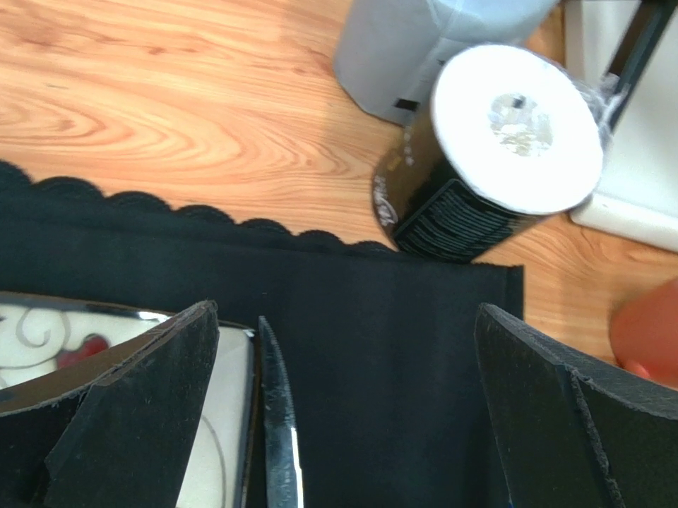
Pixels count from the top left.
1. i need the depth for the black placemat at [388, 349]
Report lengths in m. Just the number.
0.275
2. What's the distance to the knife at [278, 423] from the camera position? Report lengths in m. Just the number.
0.249
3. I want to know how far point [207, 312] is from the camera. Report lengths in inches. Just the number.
5.4
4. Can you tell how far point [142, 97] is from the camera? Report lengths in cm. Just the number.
29.5
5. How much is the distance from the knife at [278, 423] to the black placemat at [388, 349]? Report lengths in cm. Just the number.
7.6
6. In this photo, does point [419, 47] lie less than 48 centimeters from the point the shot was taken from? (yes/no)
Yes
